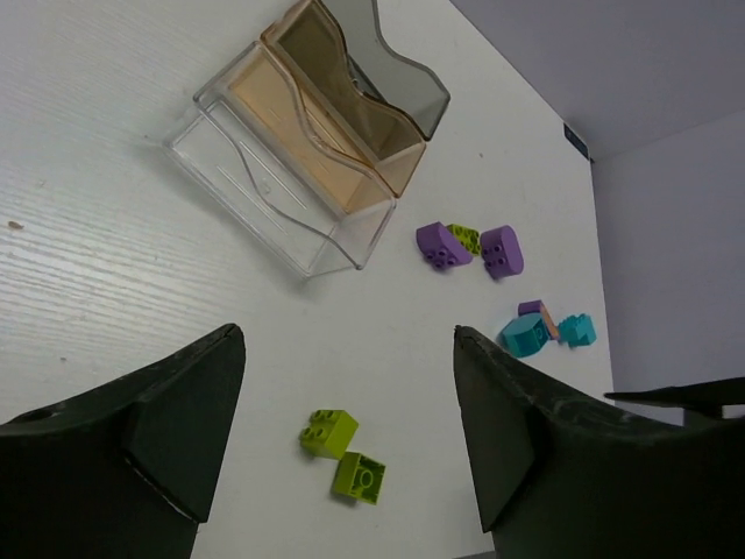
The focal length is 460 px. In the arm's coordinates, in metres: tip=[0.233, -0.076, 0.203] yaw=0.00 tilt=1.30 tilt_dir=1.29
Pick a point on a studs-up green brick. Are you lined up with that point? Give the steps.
Studs-up green brick: pixel (327, 437)
Where the gripper would land if lowered vertically: (140, 376)
Gap right in the image ≈ 0.126 m
Gap up in the image ≈ -0.037 m
Image right, in the arm's axes = (cos(yaw), sin(yaw)) = (cos(0.00), sin(0.00)) = (1.000, 0.000)
Image up, in the arm's axes = (-sin(yaw), cos(yaw)) = (0.000, 1.000)
Move = gap right × image right + gap up × image up = 0.126 × (1.000, 0.000) + (-0.037) × (0.000, 1.000) = (0.126, -0.037) m
New position = tip + move = (0.233, -0.076) + (0.126, -0.037) = (0.359, -0.113) m
Distance to move = √(0.126² + (-0.037)²) = 0.131 m
Lined up (within 0.02 m)? 0.131 ≥ 0.02, so no
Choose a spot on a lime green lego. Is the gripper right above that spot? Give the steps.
Lime green lego: pixel (467, 235)
Where the gripper would land if lowered vertically: (140, 376)
Gap right in the image ≈ 0.320 m
Gap up in the image ≈ 0.178 m
Image right, in the arm's axes = (cos(yaw), sin(yaw)) = (cos(0.00), sin(0.00)) = (1.000, 0.000)
Image up, in the arm's axes = (-sin(yaw), cos(yaw)) = (0.000, 1.000)
Move = gap right × image right + gap up × image up = 0.320 × (1.000, 0.000) + 0.178 × (0.000, 1.000) = (0.320, 0.178) m
New position = tip + move = (0.233, -0.076) + (0.320, 0.178) = (0.553, 0.102) m
Distance to move = √(0.320² + 0.178²) = 0.366 m
Lined up (within 0.02 m)? 0.366 ≥ 0.02, so no
